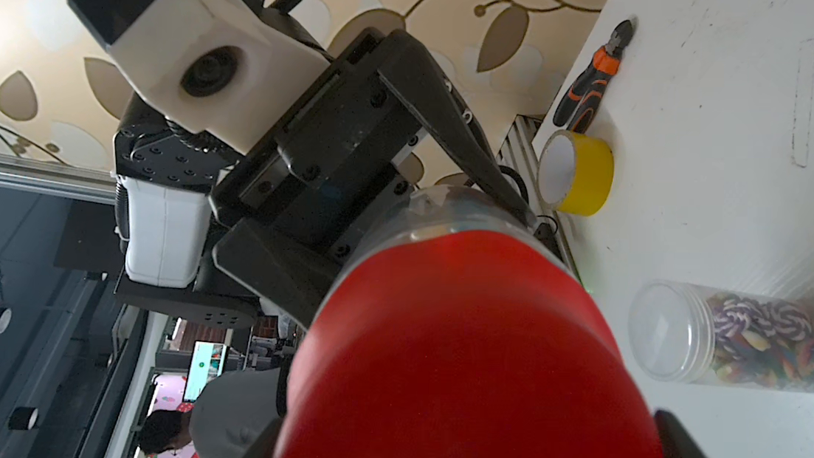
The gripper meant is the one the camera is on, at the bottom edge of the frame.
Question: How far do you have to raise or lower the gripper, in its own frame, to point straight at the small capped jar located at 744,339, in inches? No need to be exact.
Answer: The up/down move of the end effector in its own frame that lines it up with the small capped jar located at 744,339 is 5 in down.

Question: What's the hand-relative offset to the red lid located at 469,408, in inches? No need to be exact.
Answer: 0 in to the right, 1 in up and 1 in back, relative to the hand.

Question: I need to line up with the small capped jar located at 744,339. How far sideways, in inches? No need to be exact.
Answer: For the small capped jar located at 744,339: 6 in to the right.

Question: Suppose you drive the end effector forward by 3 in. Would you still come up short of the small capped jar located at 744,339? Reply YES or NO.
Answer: YES

